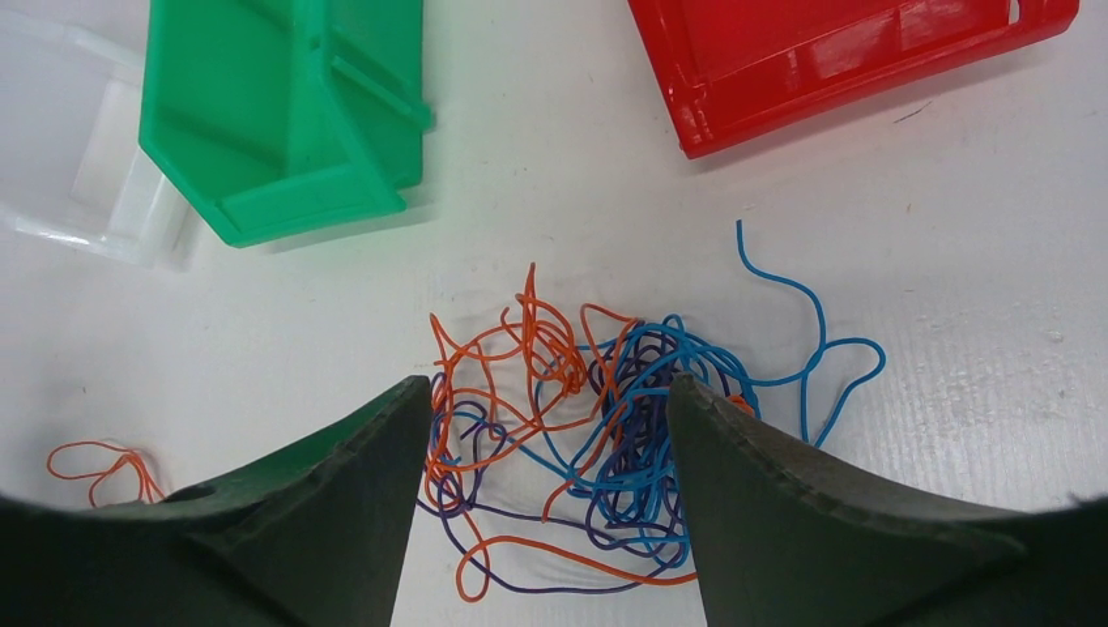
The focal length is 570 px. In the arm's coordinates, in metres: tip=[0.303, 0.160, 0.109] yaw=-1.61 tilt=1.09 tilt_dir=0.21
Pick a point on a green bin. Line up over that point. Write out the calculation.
Green bin: at (286, 114)
Where the gripper would land: (643, 392)
Gap right in the picture ≈ -0.219 m
Gap up in the picture ≈ 0.172 m
Picture right, in the arm's axes = (cos(yaw), sin(yaw)) = (cos(-1.61), sin(-1.61)) = (-0.039, -0.999)
Picture up, in the arm's axes = (-sin(yaw), cos(yaw)) = (0.999, -0.039)
Move = gap right × picture right + gap up × picture up = -0.219 × (-0.039, -0.999) + 0.172 × (0.999, -0.039) = (0.180, 0.212) m
Goal = tip + move = (0.303, 0.160) + (0.180, 0.212) = (0.483, 0.372) m
Distance to move = √(0.180² + 0.212²) = 0.278 m
Lined up before moving (within 0.02 m)? 0.278 ≥ 0.02, so no
